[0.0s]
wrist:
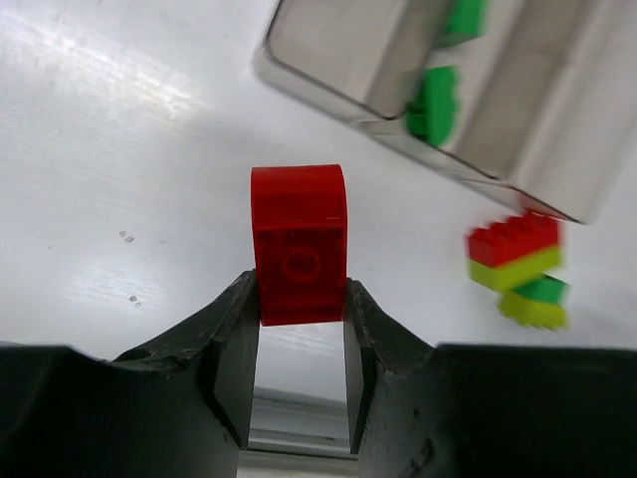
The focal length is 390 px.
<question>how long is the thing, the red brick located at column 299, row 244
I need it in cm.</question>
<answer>Roughly 5.4 cm.</answer>
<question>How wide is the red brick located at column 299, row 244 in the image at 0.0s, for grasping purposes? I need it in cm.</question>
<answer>Roughly 2.9 cm.</answer>
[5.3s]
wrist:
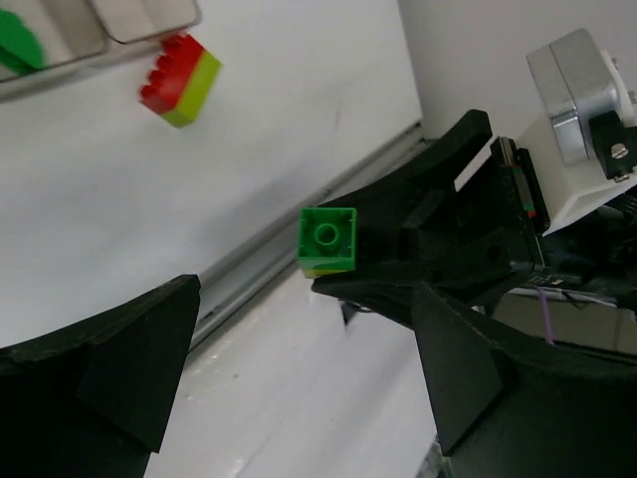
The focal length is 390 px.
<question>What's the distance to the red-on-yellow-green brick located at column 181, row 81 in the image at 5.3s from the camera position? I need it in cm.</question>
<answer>Roughly 31.9 cm.</answer>
